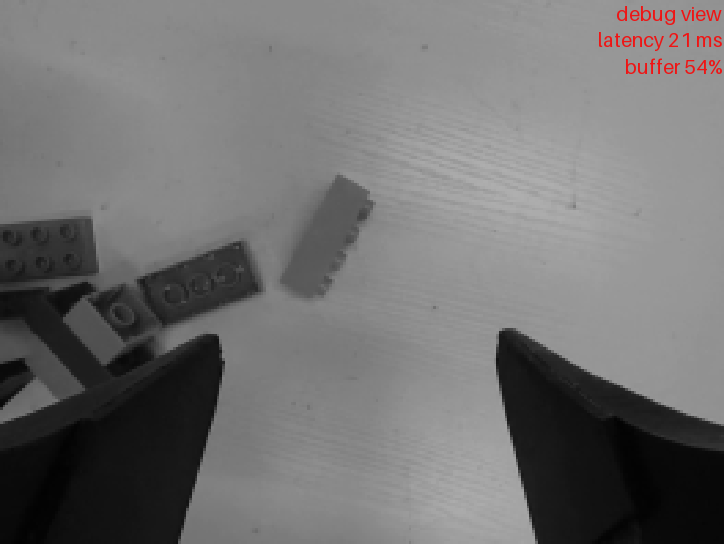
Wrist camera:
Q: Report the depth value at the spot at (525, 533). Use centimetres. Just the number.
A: 29.5
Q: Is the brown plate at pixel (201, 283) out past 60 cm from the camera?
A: nope
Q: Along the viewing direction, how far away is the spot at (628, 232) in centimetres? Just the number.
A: 28.4
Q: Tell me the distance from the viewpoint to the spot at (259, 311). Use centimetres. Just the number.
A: 29.0
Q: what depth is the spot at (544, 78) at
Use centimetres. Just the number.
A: 28.0
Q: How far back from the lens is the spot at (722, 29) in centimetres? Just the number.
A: 27.7
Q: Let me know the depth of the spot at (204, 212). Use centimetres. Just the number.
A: 28.7
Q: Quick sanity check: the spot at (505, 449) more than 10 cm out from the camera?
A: yep
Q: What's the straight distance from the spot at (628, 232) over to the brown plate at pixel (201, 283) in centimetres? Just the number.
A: 24.7
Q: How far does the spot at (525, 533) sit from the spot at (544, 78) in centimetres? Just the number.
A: 26.8
